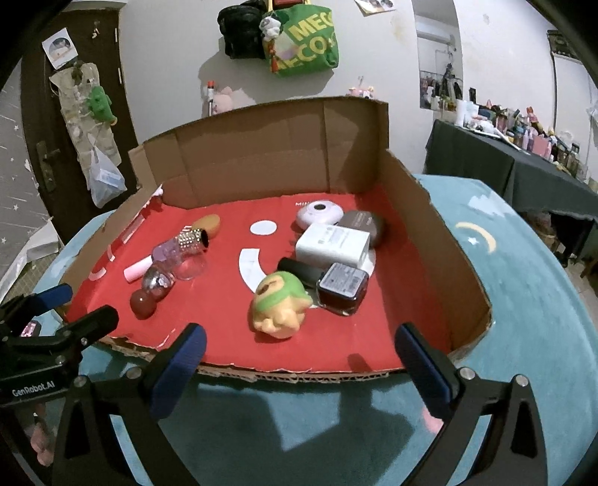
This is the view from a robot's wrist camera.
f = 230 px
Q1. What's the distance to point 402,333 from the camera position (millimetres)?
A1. about 97 millimetres

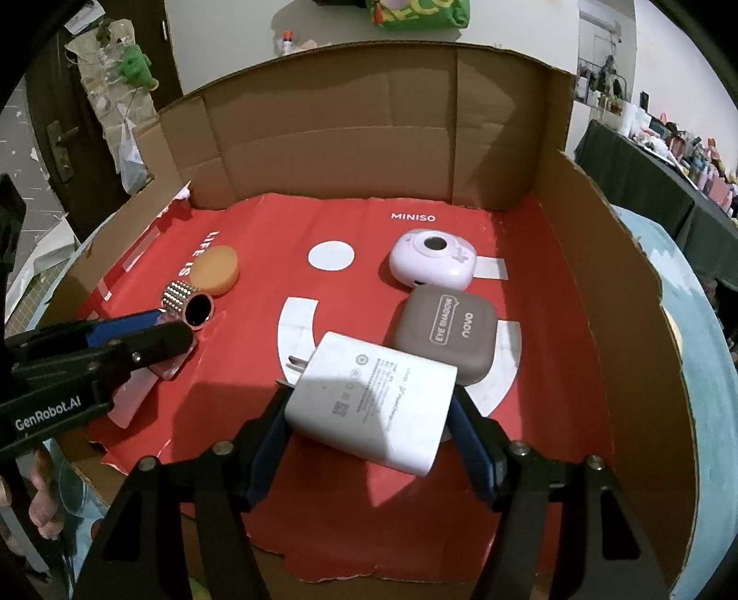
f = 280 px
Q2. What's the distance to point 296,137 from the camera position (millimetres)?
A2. about 192 millimetres

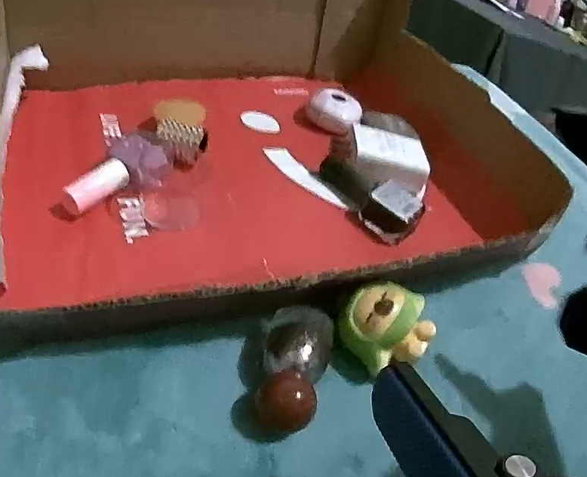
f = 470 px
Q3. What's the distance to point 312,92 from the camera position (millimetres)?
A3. about 430 millimetres

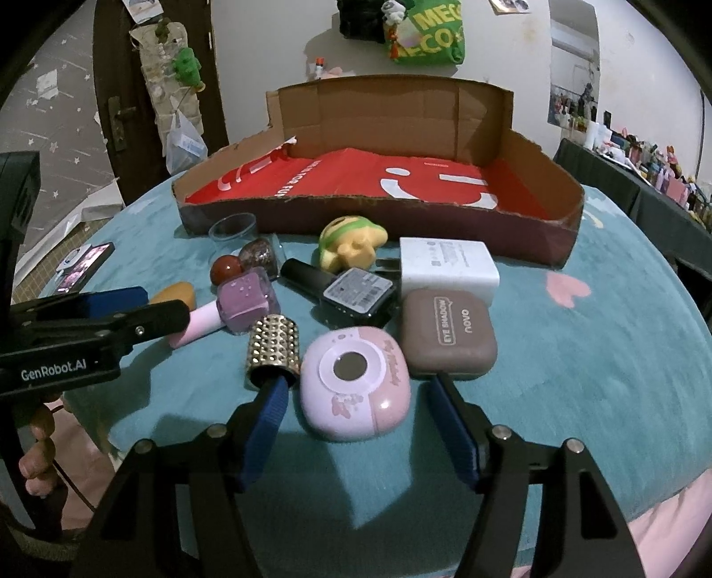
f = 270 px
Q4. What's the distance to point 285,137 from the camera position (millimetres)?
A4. about 384 millimetres

